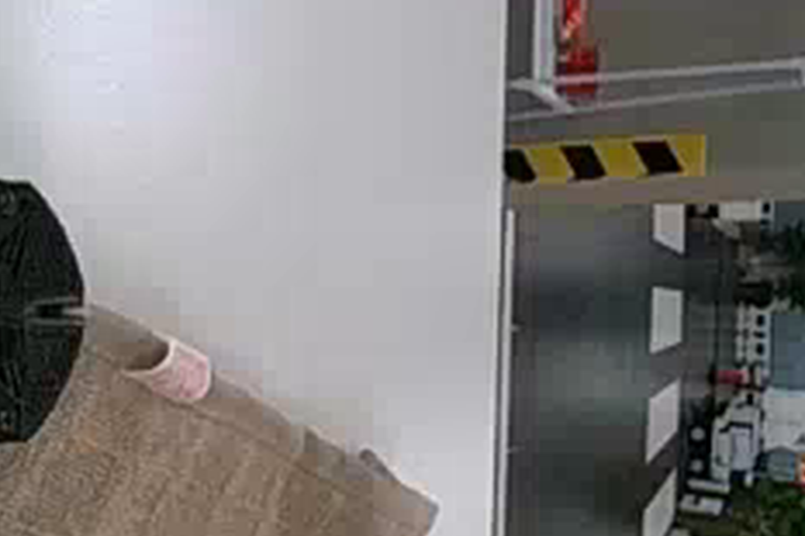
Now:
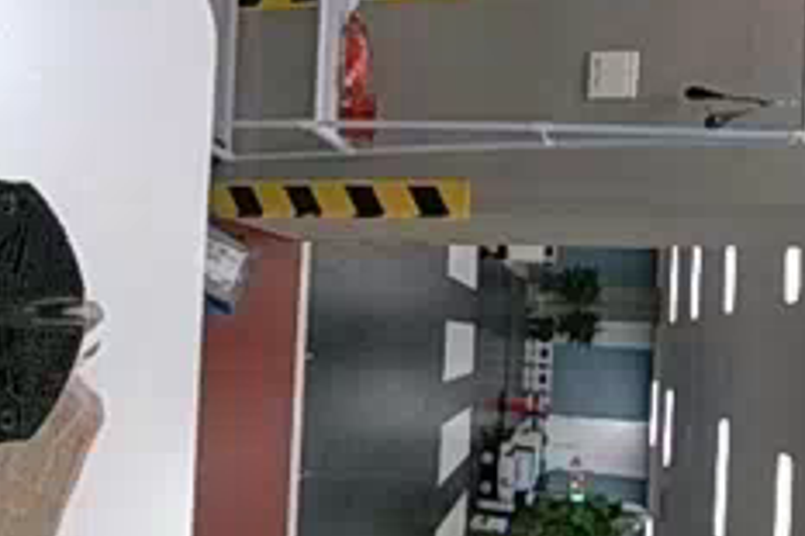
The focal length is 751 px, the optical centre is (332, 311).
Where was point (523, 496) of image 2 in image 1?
[741, 476]
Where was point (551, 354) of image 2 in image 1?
[768, 321]
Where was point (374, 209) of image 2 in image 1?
[594, 170]
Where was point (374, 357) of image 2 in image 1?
[579, 328]
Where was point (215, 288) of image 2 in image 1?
hidden
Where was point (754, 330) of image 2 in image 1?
out of view
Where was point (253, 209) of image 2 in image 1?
hidden
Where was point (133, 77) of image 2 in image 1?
[437, 33]
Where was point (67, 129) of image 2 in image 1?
[386, 93]
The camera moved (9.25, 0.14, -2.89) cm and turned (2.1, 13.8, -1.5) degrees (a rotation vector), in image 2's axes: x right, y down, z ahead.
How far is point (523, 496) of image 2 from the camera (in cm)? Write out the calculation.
Same point in image 1: (741, 476)
Lens distortion: small
Without the rotation = (741, 476) rotated by (-2.1, -13.8, 1.5) degrees = (528, 496)
Parallax in x = 528 - 523 = 5 px, too small to triangulate
Depth: about 919.3 cm
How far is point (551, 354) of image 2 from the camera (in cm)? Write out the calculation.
Same point in image 1: (768, 321)
Lens distortion: small
Without the rotation = (768, 321) rotated by (-2.1, -13.8, 1.5) degrees = (552, 354)
Parallax in x = 552 - 551 = 1 px, too small to triangulate
Depth: about 1375.4 cm
